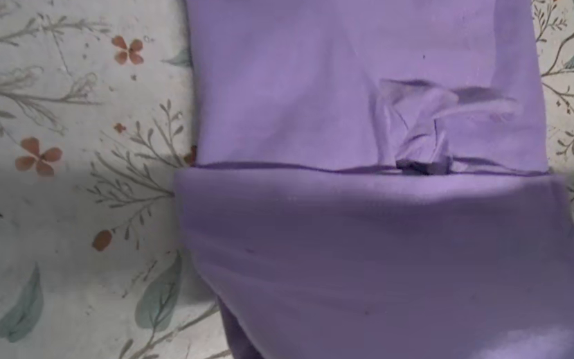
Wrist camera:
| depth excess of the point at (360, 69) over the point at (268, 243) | 0.04 m |
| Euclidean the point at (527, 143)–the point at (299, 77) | 0.15 m |
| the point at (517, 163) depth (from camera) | 0.27 m |
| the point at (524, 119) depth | 0.28 m |
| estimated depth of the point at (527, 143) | 0.27 m |
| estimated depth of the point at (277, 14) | 0.24 m |
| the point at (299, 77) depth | 0.24 m |
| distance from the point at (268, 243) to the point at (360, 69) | 0.10 m |
